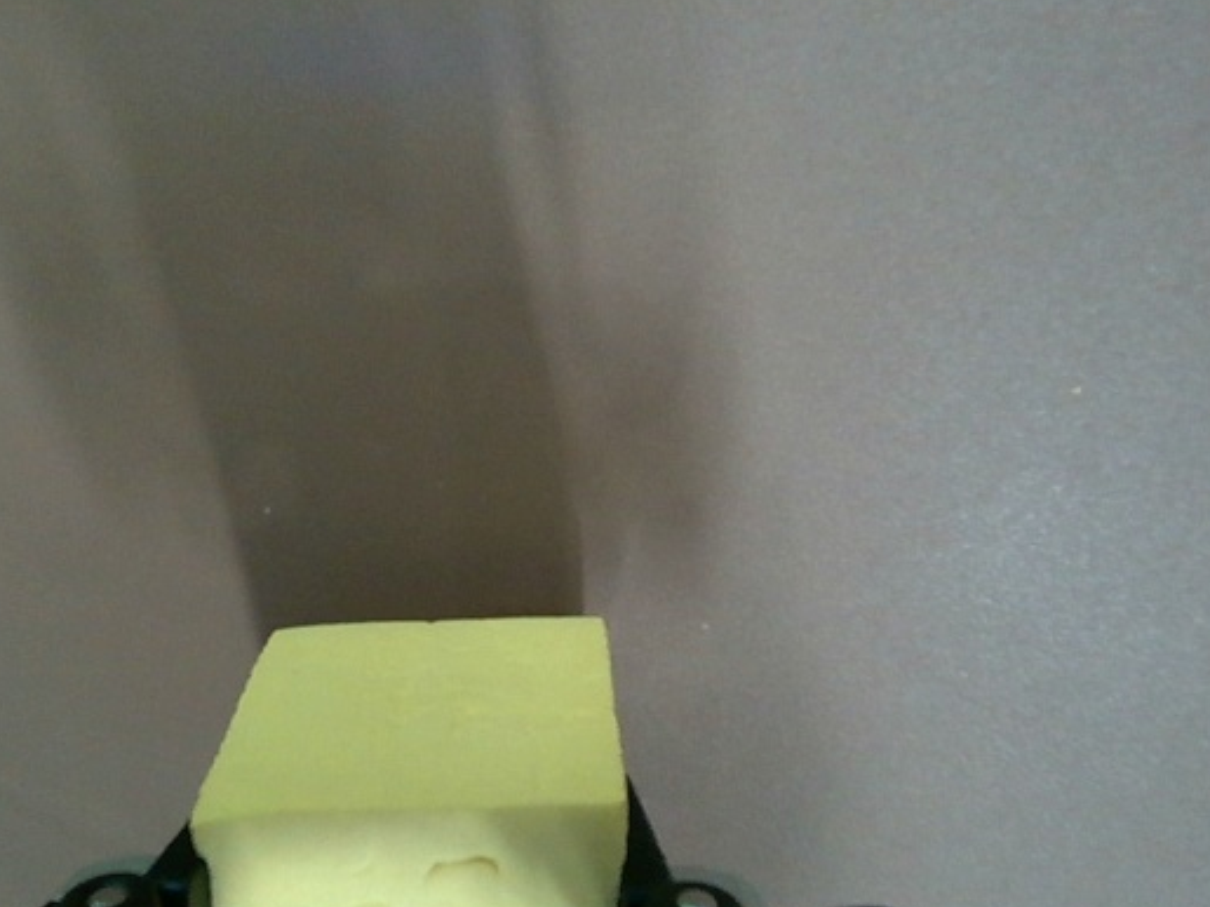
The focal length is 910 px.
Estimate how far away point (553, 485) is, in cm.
18.2
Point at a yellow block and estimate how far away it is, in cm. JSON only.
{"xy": [409, 818], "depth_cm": 11.6}
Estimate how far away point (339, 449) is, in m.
0.19
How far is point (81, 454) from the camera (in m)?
0.21
